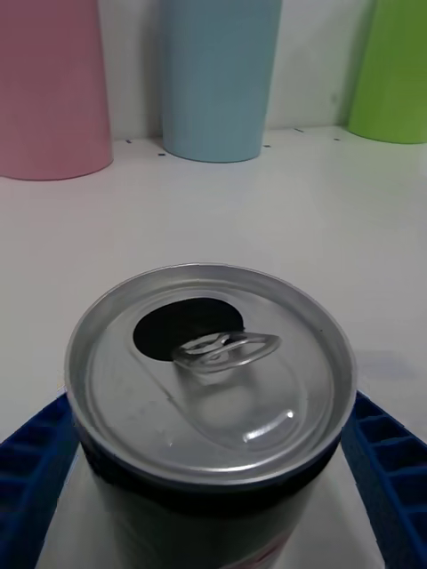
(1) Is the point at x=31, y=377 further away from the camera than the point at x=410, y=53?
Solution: No.
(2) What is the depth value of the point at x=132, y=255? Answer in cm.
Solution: 27.8 cm.
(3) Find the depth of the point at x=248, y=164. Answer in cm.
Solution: 48.5 cm.
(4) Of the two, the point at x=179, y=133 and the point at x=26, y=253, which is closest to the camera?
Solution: The point at x=26, y=253.
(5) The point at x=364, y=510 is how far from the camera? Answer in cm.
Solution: 13.5 cm.
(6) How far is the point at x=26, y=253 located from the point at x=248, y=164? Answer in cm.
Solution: 32.2 cm.
